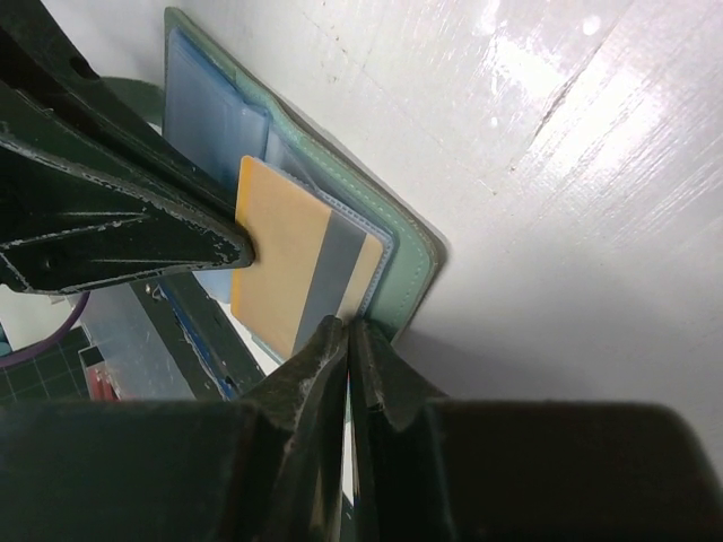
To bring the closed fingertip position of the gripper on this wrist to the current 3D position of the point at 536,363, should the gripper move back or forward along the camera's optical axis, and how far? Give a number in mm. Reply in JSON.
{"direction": "back", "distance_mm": 39}

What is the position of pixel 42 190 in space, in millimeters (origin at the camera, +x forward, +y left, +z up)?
(139, 102, 28)

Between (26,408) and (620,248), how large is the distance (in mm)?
95

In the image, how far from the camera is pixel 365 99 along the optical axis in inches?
4.72

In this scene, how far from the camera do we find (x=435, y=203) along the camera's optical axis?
11.5 cm

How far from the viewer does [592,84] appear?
80mm

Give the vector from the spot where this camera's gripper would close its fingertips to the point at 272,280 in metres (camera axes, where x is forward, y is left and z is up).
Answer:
(0.011, 0.029, 0.017)

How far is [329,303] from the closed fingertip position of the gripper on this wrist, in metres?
0.01

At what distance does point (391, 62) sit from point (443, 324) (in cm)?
7.2

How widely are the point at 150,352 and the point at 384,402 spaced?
0.40 m

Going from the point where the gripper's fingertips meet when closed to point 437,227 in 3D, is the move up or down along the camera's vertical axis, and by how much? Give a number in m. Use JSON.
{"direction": "up", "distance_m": 0.031}

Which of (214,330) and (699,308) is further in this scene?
(214,330)

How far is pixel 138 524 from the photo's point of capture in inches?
1.06

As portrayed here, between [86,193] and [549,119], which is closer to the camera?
[549,119]

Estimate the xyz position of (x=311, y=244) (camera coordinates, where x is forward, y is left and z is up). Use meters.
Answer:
(0.143, 0.016, 0.010)

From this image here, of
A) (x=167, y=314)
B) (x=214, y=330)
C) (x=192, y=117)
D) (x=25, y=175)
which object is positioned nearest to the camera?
(x=25, y=175)

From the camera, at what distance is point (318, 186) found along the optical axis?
0.14 metres

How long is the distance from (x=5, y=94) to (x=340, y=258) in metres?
0.10

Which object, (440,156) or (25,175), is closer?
(440,156)

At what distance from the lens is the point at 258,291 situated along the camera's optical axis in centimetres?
16.8

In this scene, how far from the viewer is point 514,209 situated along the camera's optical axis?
100 millimetres

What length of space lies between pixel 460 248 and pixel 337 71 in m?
0.06

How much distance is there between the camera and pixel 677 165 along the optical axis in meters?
0.07

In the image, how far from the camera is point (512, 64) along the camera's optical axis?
8.9 cm

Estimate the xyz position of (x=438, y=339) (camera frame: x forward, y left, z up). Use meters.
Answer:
(0.131, -0.023, -0.019)

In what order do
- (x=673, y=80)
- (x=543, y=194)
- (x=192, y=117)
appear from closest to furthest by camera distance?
(x=673, y=80), (x=543, y=194), (x=192, y=117)

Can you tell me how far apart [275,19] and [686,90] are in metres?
0.11
